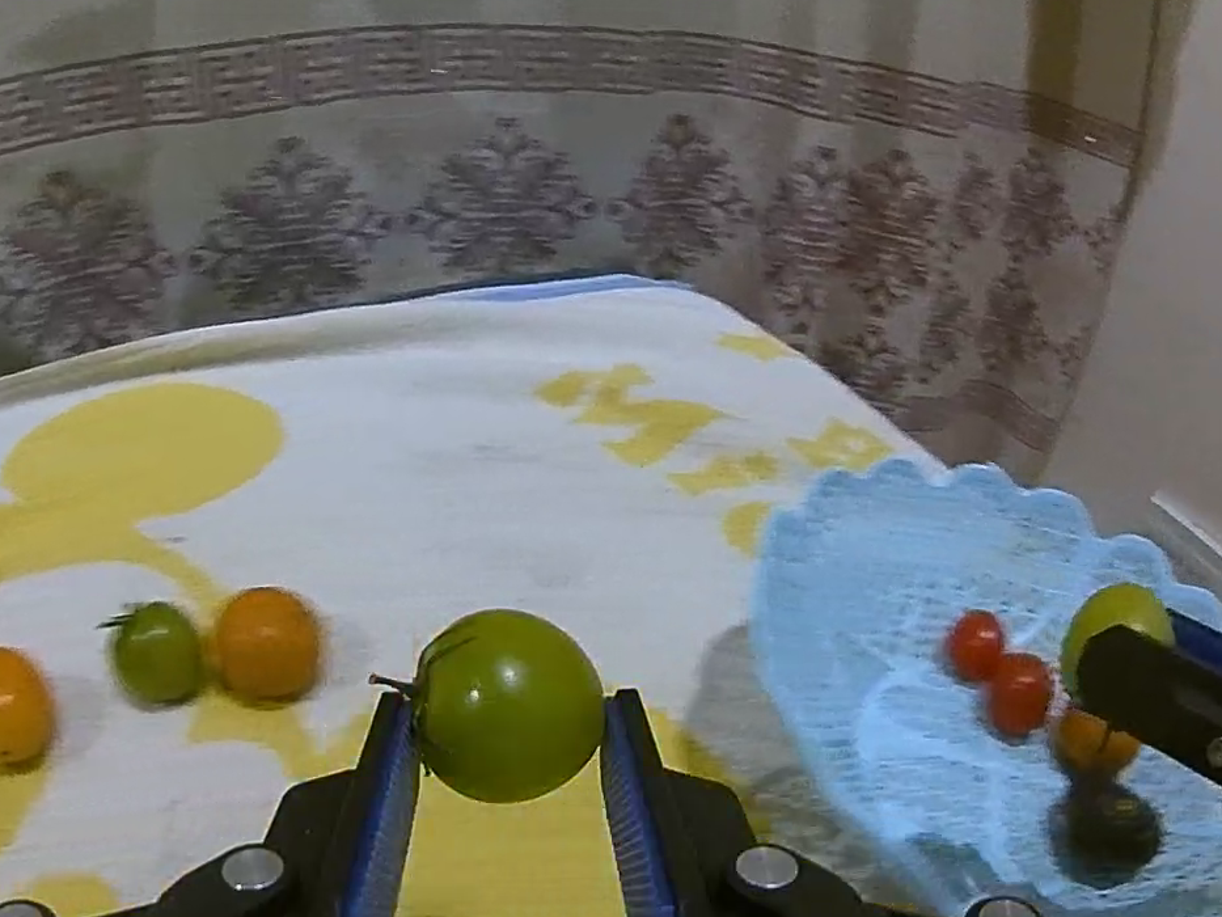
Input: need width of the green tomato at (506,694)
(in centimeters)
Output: about 2.8 centimeters
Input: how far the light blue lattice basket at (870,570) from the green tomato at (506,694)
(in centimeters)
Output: about 21.7 centimeters
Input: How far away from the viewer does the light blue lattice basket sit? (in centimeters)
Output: about 28.2 centimeters
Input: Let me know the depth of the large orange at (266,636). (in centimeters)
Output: about 25.7 centimeters
